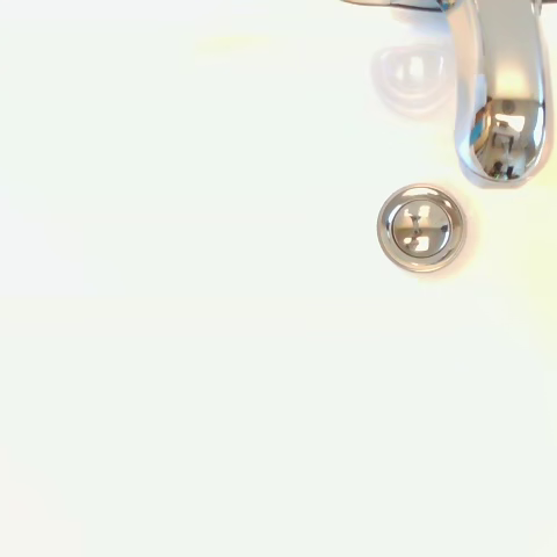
<question>Find a drain. Give the pixel, then the depth in mm.</question>
<answer>x=421, y=228, 462 millimetres</answer>
